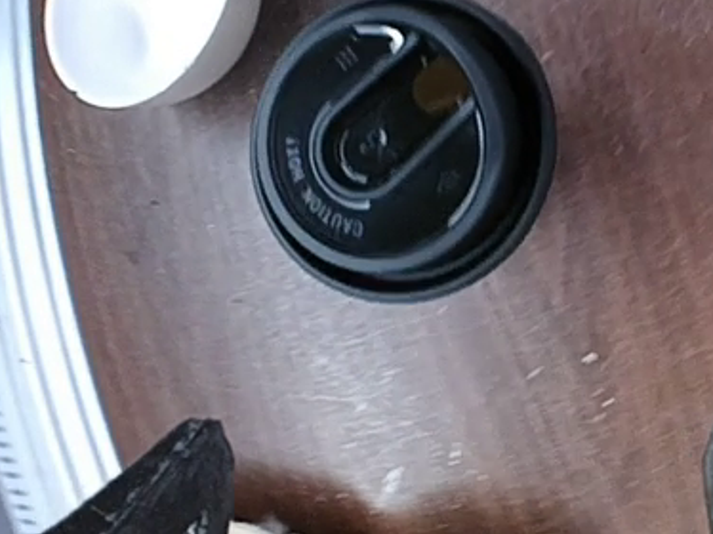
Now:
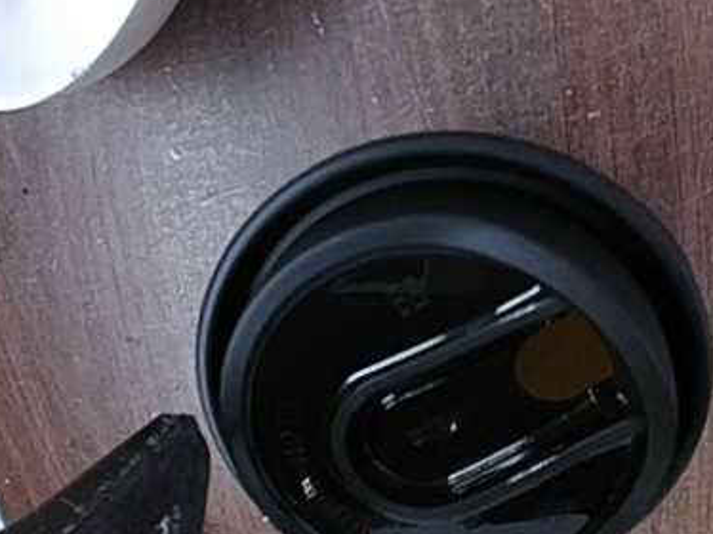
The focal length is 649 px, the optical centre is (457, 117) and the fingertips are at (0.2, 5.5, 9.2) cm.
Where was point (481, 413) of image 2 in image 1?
[398, 126]
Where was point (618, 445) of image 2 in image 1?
[466, 115]
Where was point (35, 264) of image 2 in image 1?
[163, 257]
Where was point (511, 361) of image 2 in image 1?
[410, 90]
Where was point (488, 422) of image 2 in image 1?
[403, 132]
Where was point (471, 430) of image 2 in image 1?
[394, 138]
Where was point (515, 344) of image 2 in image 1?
[410, 79]
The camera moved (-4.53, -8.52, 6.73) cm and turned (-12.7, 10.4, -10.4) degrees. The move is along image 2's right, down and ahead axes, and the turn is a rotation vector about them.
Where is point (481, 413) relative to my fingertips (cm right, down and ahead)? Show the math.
Same point in image 1: (398, 126)
Lens distortion: large, but it mostly cancels out here
With the camera's turn undone = (398, 126) rotated by (12.7, -10.4, 10.4) degrees = (286, -44)
Disparity in y = -44 - 413 = -457 px
Pixels from centre = -44 - 117 = -161 px
Depth = (focal length * move down - pixels from centre * move ahead) / disparity = (649 * (-8.52) - (-161) * 6.73) / (-457) = (-5529.48 - (-1083.53)) / (-457) = -4445.95 / (-457) = 9.7 cm
Right of the camera ~ 0.4 cm
Down from the camera ~ 4.8 cm
Offset = (right, down, depth) - fingertips = (0.4, 4.8, 9.7) - (0.2, 5.5, 9.2) = (0.2, -0.7, 0.5) cm
If I closed now, would that point be between the fingertips? maybe
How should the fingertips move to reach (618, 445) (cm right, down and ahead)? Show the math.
Same point in image 1: (466, 115)
Lens distortion: too large to triangulate
Estimated depth ~ 8.7 cm
Right of the camera ~ 2.4 cm
Down from the camera ~ 4.9 cm
Offset = (right, down, depth) - fingertips = (2.4, 4.9, 8.7) - (0.2, 5.5, 9.2) = (2.2, -0.6, -0.5) cm
If I closed now, would that point be between the fingertips? maybe
